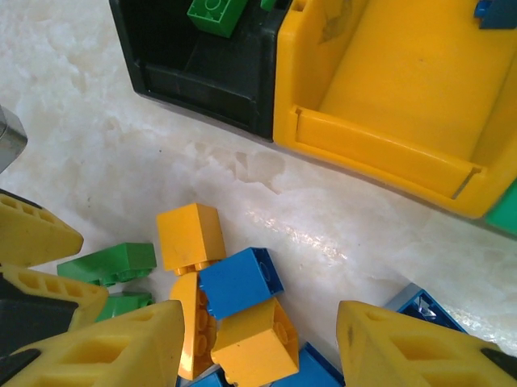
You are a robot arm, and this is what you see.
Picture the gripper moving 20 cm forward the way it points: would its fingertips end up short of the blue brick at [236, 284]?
No.

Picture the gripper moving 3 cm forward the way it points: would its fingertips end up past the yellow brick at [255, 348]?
No.

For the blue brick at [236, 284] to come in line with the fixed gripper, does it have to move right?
Yes.

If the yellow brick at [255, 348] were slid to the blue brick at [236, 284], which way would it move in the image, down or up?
up

